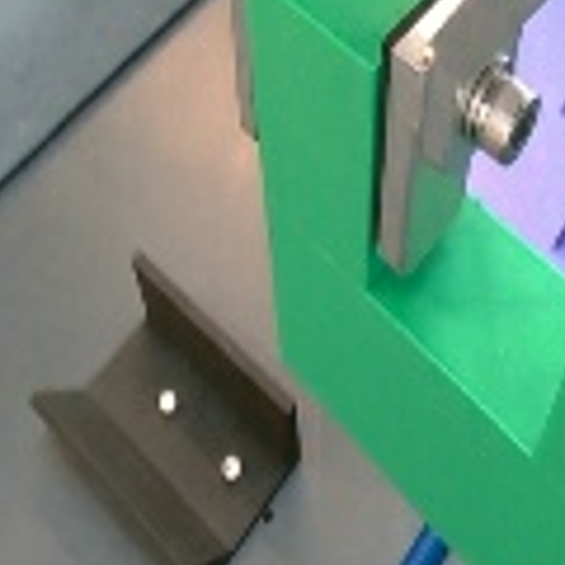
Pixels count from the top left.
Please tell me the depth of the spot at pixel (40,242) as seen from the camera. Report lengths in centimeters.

50.1 cm

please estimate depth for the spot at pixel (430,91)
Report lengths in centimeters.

11.1 cm

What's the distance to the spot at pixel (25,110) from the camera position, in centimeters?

53.3 cm

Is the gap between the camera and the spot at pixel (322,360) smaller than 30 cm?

Yes

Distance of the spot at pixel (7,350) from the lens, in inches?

18.2 in

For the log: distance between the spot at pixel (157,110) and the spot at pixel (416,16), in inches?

17.7 in

